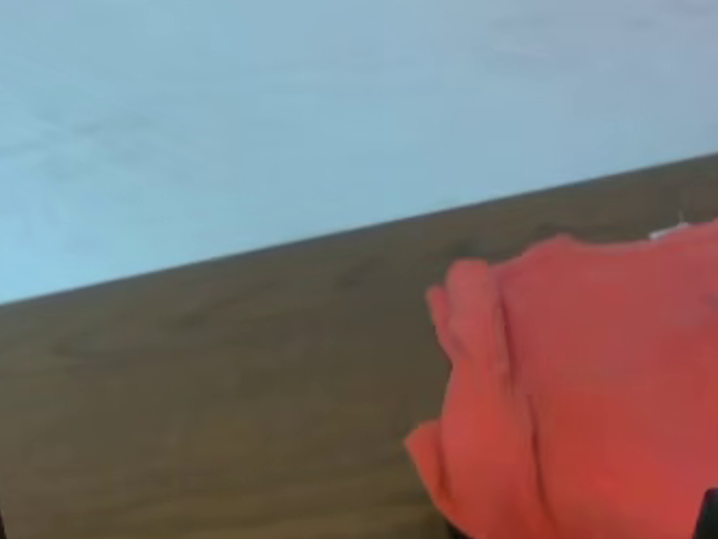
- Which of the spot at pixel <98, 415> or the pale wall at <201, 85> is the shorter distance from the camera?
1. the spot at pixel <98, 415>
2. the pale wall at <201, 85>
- 1.
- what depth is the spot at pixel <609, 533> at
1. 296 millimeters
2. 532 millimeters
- 1.
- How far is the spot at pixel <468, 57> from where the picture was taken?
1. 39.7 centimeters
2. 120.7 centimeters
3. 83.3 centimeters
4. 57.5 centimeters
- 4.
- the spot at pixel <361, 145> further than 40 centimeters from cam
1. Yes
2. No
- 1.
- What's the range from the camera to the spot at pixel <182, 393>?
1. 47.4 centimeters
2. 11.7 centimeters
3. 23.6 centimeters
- 1.
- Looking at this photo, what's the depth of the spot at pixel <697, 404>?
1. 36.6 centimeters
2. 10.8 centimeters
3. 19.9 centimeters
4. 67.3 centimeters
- 1.
